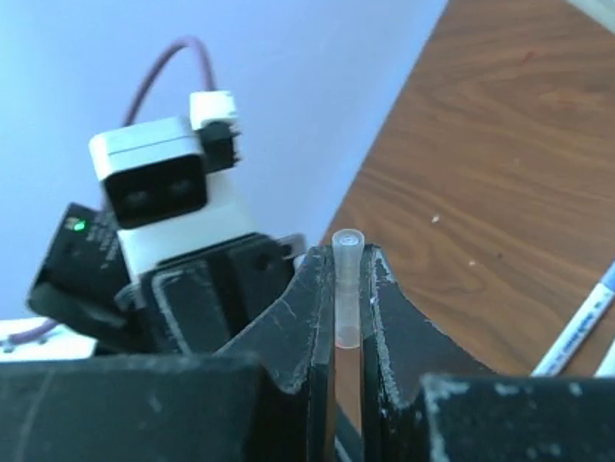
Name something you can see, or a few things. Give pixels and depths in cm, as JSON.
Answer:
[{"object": "small translucent pen cap", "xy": [345, 290], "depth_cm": 12.3}]

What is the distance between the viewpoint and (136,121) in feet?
2.376

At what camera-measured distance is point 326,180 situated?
81.8 centimetres

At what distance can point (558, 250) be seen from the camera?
438 mm

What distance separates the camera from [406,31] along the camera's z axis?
0.798 meters

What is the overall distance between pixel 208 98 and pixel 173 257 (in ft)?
0.241

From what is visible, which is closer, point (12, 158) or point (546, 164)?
point (546, 164)

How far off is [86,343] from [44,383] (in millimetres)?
382

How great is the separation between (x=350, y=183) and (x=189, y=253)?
58.3cm

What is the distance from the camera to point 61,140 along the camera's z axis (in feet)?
2.312

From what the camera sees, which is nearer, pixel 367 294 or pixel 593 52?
pixel 367 294

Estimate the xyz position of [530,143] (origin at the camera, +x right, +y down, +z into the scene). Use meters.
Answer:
(0.205, -0.080, 0.514)

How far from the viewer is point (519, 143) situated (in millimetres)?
527

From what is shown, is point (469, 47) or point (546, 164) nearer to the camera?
point (546, 164)

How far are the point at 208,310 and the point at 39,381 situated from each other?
21.2 centimetres

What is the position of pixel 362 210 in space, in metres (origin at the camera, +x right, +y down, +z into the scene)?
(0.071, -0.027, 0.744)

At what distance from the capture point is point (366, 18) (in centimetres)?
77.7

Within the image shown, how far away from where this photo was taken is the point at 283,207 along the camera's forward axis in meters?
0.810
